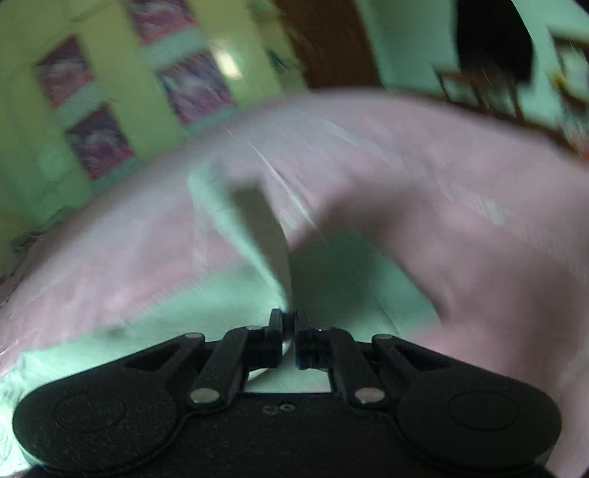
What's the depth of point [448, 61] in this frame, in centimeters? Approx. 167.5 cm
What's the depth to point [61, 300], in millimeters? Approx. 428 mm
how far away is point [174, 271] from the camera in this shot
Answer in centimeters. Approx. 35.1 cm
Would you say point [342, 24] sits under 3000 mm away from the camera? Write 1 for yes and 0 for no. 1
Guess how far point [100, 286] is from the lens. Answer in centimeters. Approx. 40.5 cm
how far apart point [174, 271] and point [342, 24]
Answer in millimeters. Approx. 2785 mm
